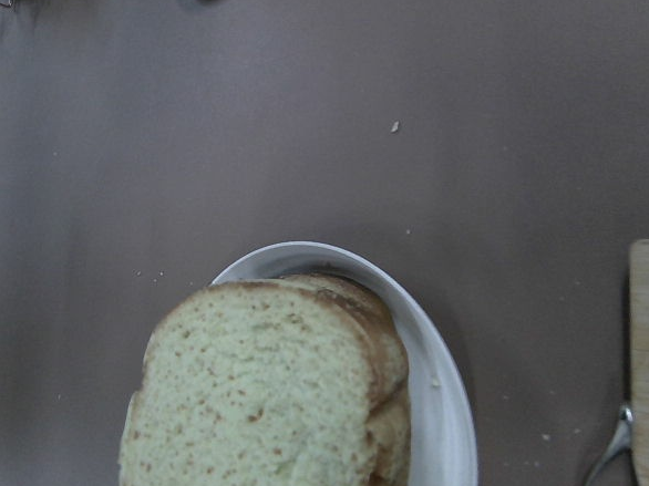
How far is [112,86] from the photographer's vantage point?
465 millimetres

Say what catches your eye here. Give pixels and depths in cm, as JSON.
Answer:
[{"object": "bread slice", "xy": [253, 405], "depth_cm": 16.0}]

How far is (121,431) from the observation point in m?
0.404

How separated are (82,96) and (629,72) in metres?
0.463

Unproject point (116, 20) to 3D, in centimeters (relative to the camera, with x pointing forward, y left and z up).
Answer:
(47.4, 19.2, 20.6)

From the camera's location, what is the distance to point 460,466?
0.228 metres

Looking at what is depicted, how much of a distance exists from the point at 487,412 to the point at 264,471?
5.07 inches

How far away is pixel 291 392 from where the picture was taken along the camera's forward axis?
157 millimetres

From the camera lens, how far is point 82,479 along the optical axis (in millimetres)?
428

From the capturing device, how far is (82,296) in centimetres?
45.8

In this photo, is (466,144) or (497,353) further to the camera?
(466,144)

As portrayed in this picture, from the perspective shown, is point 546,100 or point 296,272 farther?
point 296,272

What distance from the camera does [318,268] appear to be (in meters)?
0.285

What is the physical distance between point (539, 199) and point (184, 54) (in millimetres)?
299

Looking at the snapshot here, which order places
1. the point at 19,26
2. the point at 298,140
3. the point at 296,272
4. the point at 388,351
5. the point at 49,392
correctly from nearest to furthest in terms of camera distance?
the point at 388,351
the point at 296,272
the point at 298,140
the point at 49,392
the point at 19,26

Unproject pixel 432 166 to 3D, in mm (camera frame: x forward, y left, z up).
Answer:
(270, -57, 40)

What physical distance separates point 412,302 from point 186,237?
0.201m

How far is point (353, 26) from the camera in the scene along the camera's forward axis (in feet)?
1.019
